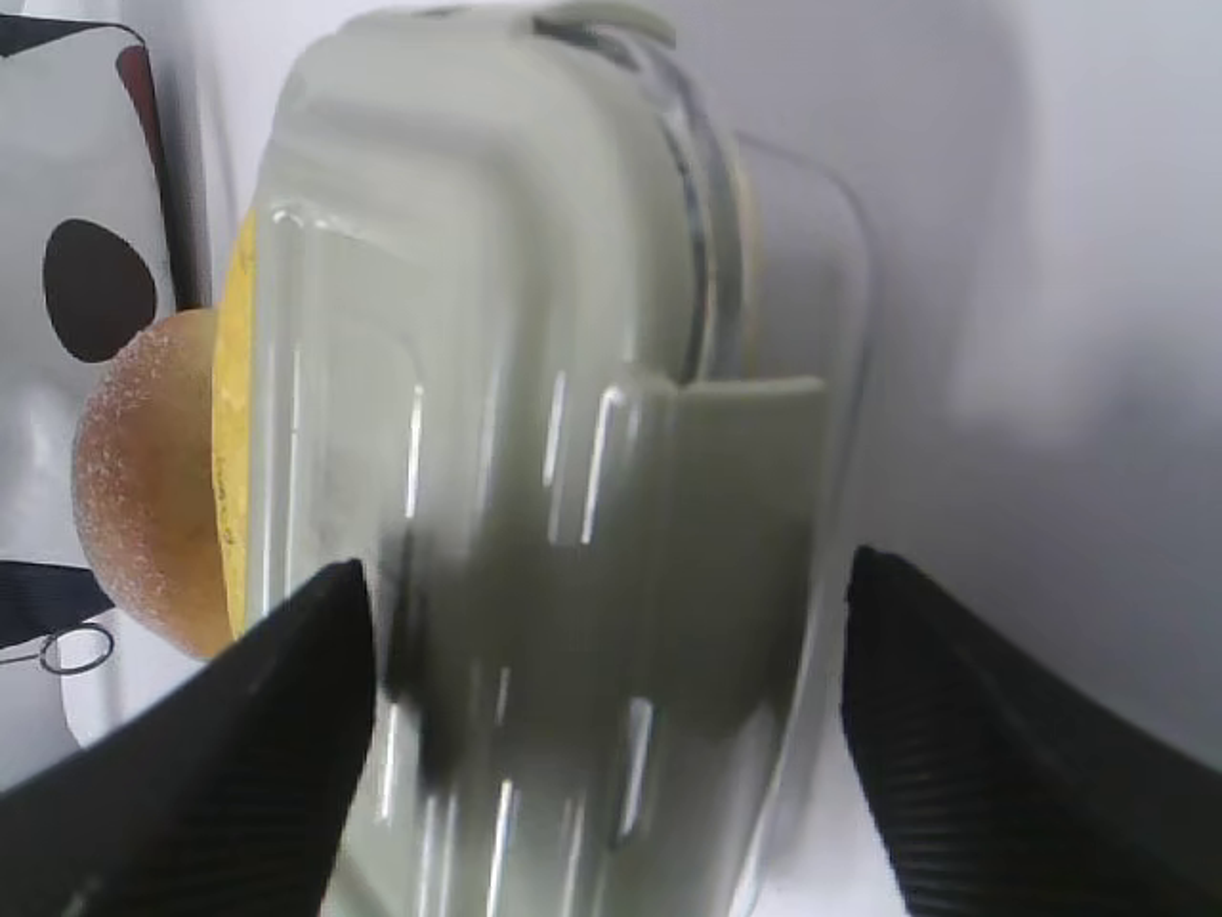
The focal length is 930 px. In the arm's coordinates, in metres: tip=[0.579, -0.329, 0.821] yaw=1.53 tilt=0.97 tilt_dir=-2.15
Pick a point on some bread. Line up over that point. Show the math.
Bread: at (144, 478)
Where the gripper would land: (606, 620)
Gap right in the image ≈ -0.213 m
Gap up in the image ≈ 0.011 m
Image right, in the arm's axes = (cos(yaw), sin(yaw)) = (cos(1.53), sin(1.53)) = (0.041, 0.999)
Image up, in the arm's axes = (-sin(yaw), cos(yaw)) = (-0.999, 0.041)
Move = gap right × image right + gap up × image up = -0.213 × (0.041, 0.999) + 0.011 × (-0.999, 0.041) = (-0.020, -0.212) m
New position = tip + move = (0.579, -0.329) + (-0.020, -0.212) = (0.559, -0.541) m
Length of the move = √((-0.020)² + (-0.212)²) = 0.213 m
Lined up to begin with (within 0.02 m)? 0.213 ≥ 0.02, so no
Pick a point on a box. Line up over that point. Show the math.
Box: at (552, 478)
Where the gripper would land: (606, 620)
Gap right in the image ≈ 0.020 m (measured in the arm's xy plane; from this camera angle, the point appears left of the landing spot)
Gap up in the image ≈ 0.020 m
Image right, in the arm's axes = (cos(yaw), sin(yaw)) = (cos(1.53), sin(1.53)) = (0.041, 0.999)
Image up, in the arm's axes = (-sin(yaw), cos(yaw)) = (-0.999, 0.041)
Move = gap right × image right + gap up × image up = 0.020 × (0.041, 0.999) + 0.020 × (-0.999, 0.041) = (-0.019, 0.021) m
New position = tip + move = (0.579, -0.329) + (-0.019, 0.021) = (0.560, -0.308) m
Length of the move = √((-0.019)² + 0.021²) = 0.028 m
Lined up to begin with (within 0.02 m)? 0.028 ≥ 0.02, so no
